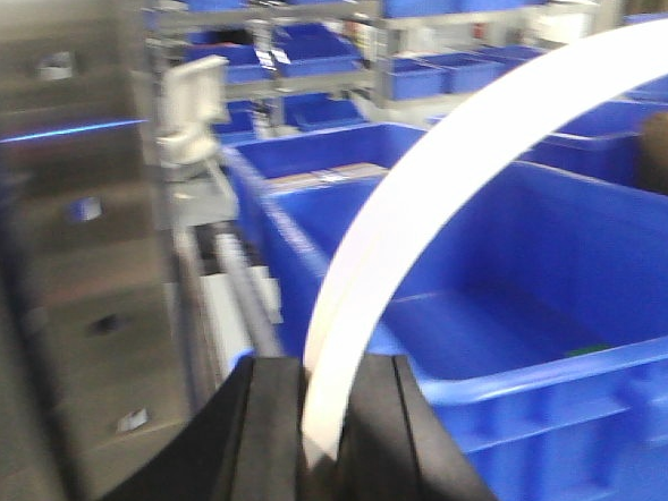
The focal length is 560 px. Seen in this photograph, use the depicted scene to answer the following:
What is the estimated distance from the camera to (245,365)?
0.11 metres

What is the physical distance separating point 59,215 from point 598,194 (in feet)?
1.65

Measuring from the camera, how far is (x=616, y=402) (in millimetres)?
265

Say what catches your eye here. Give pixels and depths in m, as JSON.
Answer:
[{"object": "PVC pipe", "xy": [415, 203], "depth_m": 0.098}, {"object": "open blue bin", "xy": [573, 260], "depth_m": 0.608}]

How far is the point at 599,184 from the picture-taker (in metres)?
0.56

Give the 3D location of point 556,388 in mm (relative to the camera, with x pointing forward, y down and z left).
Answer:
(251, 60, -96)

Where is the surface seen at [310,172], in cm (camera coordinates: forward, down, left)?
(105.6, -14.8, 4.5)

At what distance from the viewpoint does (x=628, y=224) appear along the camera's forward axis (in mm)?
526

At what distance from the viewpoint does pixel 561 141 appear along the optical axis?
2.637ft

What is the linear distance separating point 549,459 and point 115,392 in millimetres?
202

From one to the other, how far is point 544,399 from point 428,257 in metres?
0.44

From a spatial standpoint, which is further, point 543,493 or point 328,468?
point 543,493

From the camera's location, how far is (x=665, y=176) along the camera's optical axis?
0.72m

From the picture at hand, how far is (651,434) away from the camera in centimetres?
27.0

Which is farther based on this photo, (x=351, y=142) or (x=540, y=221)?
(x=351, y=142)

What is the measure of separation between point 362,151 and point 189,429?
1026 mm

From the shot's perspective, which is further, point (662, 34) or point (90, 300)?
point (90, 300)

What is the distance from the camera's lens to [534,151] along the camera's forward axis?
2.690 ft
